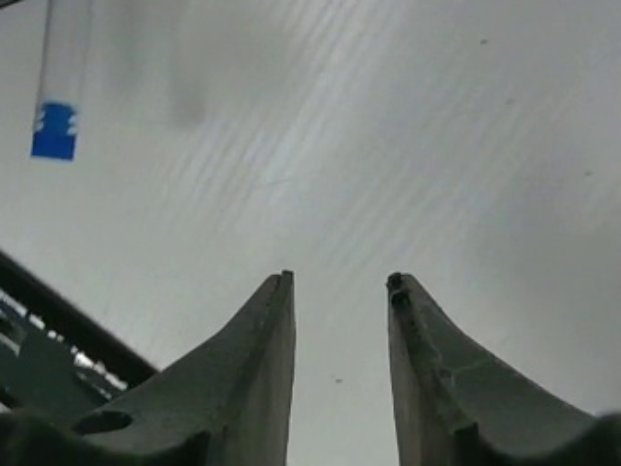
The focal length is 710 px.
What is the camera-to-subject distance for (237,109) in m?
0.247

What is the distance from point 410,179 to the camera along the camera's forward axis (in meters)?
0.235

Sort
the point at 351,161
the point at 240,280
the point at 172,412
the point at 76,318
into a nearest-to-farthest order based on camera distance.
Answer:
the point at 172,412, the point at 351,161, the point at 240,280, the point at 76,318

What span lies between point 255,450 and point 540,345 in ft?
0.575

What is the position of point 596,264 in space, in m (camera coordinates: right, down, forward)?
(0.093, 0.010, 0.224)

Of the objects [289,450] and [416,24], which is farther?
[289,450]

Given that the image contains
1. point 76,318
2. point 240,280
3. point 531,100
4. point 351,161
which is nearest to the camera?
point 531,100

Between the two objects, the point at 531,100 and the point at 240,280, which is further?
the point at 240,280

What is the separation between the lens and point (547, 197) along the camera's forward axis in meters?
0.223

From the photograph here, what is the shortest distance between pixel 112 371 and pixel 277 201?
0.102 metres

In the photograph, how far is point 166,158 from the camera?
10.24 inches

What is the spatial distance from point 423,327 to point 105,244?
0.637 feet

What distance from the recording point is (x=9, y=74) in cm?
27.1

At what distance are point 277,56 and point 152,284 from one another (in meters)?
0.100

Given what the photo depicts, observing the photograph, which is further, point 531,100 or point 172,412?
point 531,100

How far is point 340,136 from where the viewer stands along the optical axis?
0.239 meters

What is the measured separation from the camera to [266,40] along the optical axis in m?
0.238

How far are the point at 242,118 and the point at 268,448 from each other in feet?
0.550

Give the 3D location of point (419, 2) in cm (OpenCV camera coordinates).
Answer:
(3.5, -7.3, 22.0)

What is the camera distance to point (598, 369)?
0.761 ft

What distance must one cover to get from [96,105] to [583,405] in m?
0.204

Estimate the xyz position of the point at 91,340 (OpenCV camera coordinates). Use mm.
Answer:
(-88, 43, 290)

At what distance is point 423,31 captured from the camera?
0.222 m
